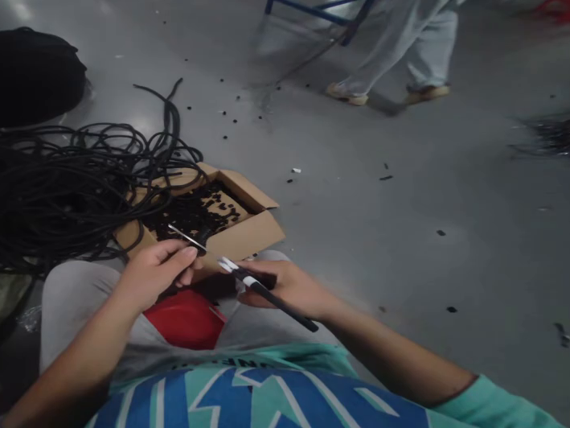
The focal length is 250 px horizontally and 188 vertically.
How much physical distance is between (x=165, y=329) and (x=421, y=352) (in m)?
0.356

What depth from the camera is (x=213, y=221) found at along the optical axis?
102.7 centimetres

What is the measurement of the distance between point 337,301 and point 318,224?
0.968 meters

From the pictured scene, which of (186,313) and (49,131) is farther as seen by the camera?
(49,131)

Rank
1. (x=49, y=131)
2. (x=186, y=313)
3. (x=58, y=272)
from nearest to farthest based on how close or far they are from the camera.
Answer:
(x=58, y=272), (x=186, y=313), (x=49, y=131)

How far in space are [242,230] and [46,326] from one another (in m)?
0.750

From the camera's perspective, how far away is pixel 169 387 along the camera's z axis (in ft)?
0.580

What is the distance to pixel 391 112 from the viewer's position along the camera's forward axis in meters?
1.767

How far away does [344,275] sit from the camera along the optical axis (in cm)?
117.7

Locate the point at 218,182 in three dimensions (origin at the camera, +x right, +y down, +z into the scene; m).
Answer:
(-0.280, -0.184, 1.116)

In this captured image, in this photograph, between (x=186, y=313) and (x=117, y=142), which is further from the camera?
(x=117, y=142)

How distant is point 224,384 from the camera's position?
19.4cm

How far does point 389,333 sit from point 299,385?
0.396 ft

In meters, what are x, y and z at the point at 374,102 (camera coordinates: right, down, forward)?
(0.462, -0.833, 1.740)

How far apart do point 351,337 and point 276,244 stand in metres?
0.798

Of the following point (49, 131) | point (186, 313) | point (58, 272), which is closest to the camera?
point (58, 272)

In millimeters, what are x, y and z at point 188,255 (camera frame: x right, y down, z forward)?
(-92, 55, 243)

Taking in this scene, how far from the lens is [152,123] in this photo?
1242mm

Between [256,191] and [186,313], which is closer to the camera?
[186,313]

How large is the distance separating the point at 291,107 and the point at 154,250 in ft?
5.195

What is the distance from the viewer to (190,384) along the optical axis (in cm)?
18.5

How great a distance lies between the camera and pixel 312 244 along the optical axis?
1202mm

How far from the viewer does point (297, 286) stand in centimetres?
28.3
